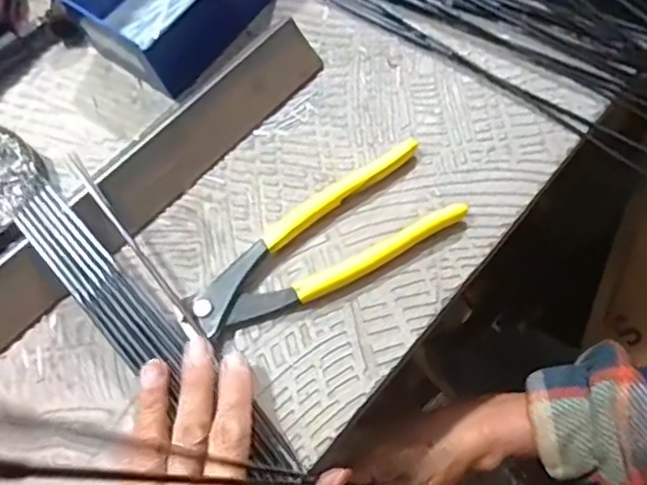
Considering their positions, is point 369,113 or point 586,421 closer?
point 586,421

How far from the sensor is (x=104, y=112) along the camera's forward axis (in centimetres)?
41.4

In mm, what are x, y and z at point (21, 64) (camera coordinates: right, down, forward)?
(-199, -117, 434)

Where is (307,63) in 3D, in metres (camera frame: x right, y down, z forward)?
(-0.009, -0.113, 0.396)

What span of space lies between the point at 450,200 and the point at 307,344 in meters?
0.116

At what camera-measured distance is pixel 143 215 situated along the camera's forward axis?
370mm

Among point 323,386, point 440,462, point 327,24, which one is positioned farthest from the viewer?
point 327,24

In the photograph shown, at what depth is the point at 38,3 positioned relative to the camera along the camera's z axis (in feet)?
1.520

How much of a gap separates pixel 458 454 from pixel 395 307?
0.111 m

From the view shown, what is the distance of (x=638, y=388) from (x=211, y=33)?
344 millimetres

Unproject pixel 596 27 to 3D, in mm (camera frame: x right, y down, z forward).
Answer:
(171, -134, 372)

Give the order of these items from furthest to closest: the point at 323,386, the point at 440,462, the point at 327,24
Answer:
the point at 327,24
the point at 440,462
the point at 323,386

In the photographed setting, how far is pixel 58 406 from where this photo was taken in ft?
1.102

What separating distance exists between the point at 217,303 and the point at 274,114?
132 mm

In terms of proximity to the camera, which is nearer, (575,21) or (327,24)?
(575,21)

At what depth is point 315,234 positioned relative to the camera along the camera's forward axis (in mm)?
352

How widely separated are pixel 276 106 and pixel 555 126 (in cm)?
17.2

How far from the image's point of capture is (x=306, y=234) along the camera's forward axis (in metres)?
0.352

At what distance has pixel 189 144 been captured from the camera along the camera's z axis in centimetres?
37.7

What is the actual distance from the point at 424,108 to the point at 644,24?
0.144m

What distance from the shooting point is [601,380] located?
1.134 feet

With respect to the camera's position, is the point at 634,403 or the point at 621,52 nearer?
the point at 634,403

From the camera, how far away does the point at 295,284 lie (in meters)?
0.340
